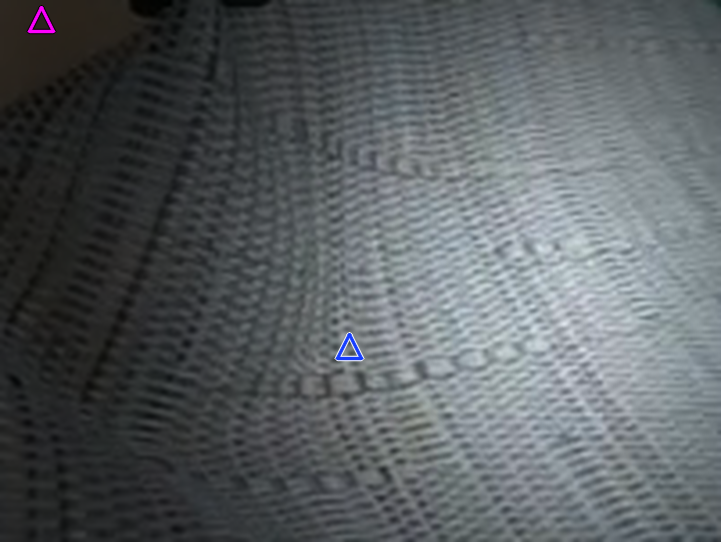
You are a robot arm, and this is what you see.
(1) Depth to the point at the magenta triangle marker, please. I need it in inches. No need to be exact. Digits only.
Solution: 7
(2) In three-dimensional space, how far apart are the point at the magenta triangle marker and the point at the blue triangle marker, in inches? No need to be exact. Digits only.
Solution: 3
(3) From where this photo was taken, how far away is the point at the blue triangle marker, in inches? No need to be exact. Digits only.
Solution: 7
